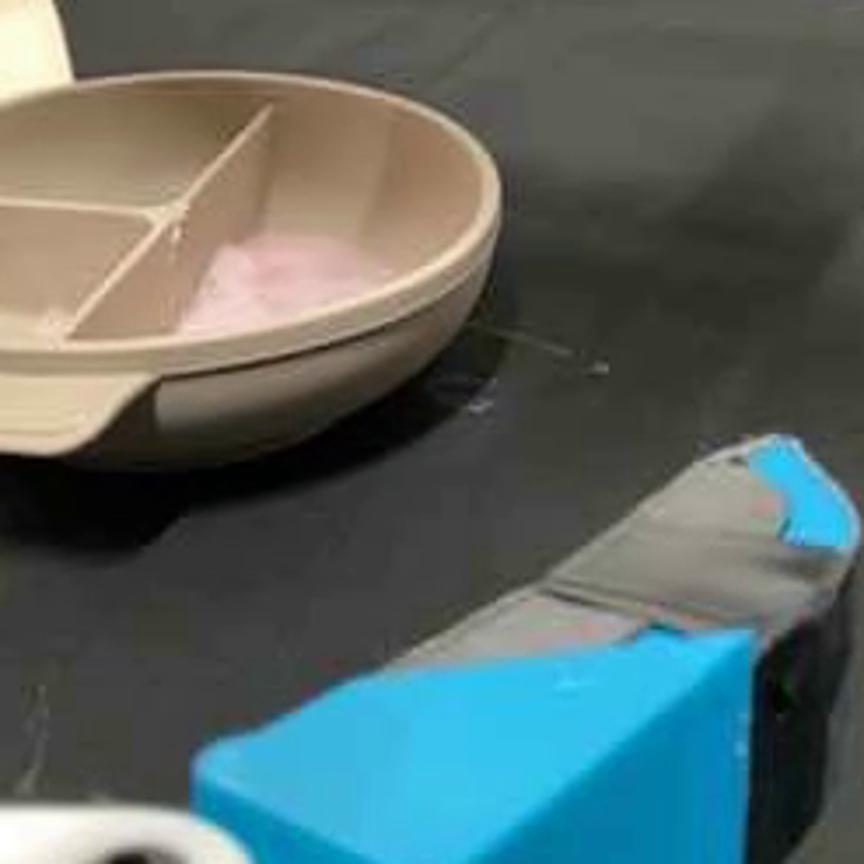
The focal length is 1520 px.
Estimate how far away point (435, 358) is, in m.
0.422
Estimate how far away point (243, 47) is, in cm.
61.7
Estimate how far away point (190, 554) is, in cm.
35.2
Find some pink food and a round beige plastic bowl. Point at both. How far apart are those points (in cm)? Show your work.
Pink food: at (274, 278), depth ≈ 43.0 cm
Round beige plastic bowl: at (8, 267), depth ≈ 41.6 cm
Gap in the image plane ≈ 6.9 cm
Depth gap = 43.0 − 41.6 = 1.4 cm
Total distance = √(gap in the image plane² + depth gap²) = √(6.9² + 1.4²) = 7.0 cm
